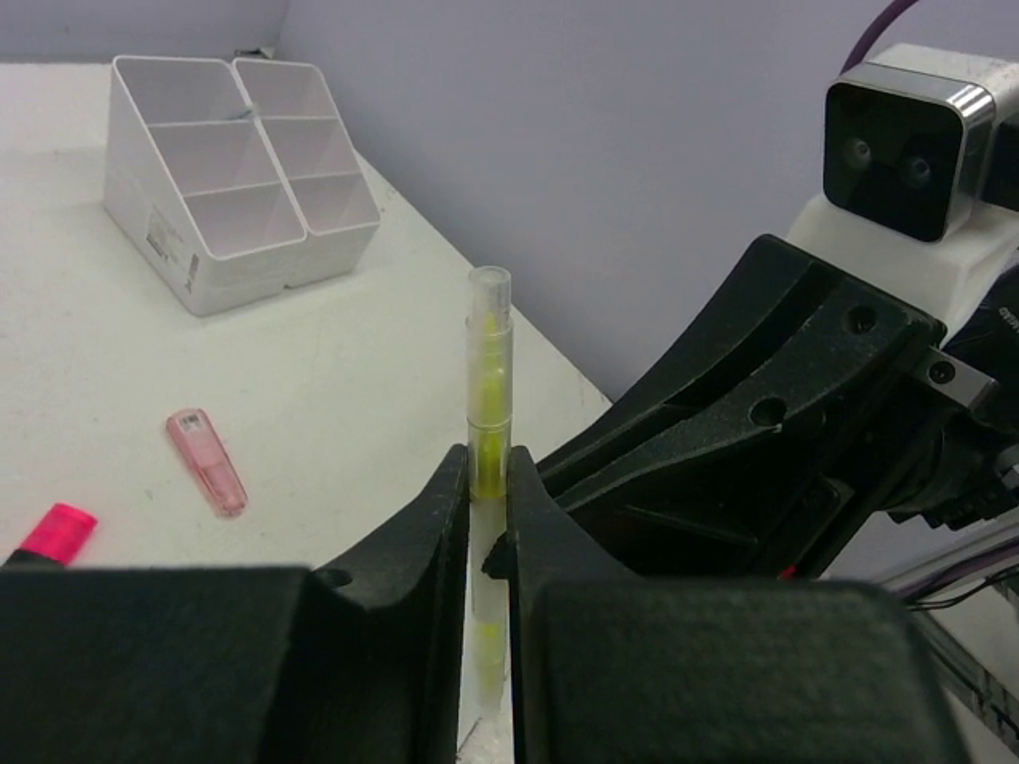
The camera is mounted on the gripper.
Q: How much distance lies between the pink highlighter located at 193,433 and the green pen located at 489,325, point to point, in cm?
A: about 39.0 cm
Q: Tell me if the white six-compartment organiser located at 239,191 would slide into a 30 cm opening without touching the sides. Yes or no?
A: yes
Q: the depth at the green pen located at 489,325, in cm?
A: about 12.1 cm
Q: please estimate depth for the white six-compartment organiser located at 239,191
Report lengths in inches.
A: about 19.6 in
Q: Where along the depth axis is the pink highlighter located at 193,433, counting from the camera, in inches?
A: about 17.2 in
